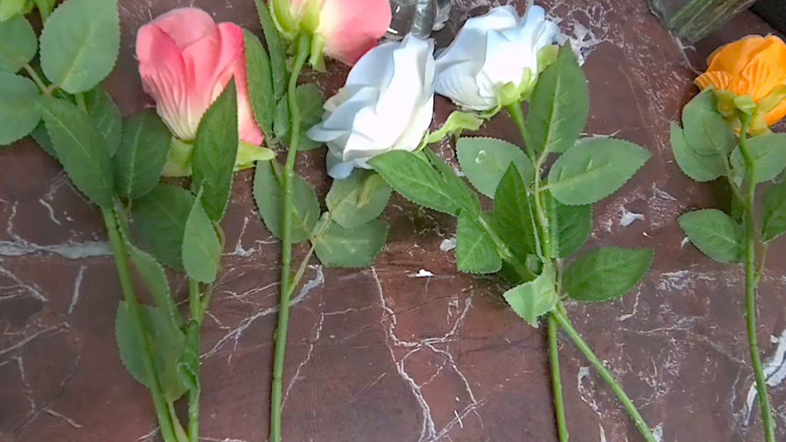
Tell me how far into the scene the white rose near <381, 110> sits, measured from the camera. I need it in m. 0.250
Teleop here, how wide is the white rose near <381, 110> so I can set the jaws in m? 0.048
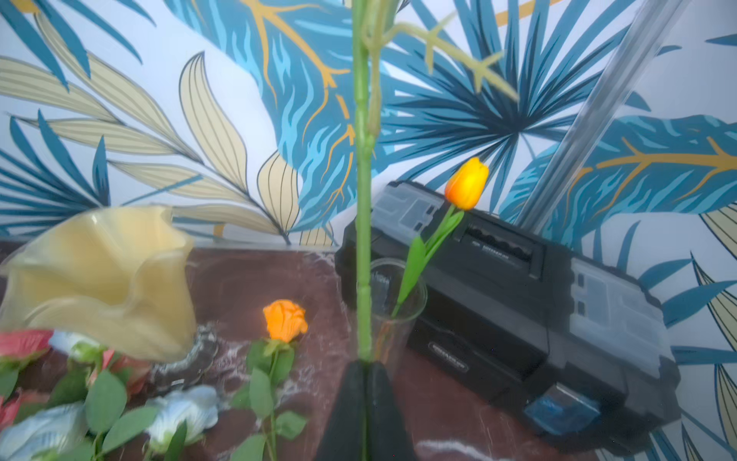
Tell me how far into the scene the orange tulip near <466, 184> sits, measured from the camera. I need it in m. 0.237
Teleop here, how wide is the orange tulip near <466, 184> so I can set the jaws in m? 0.029
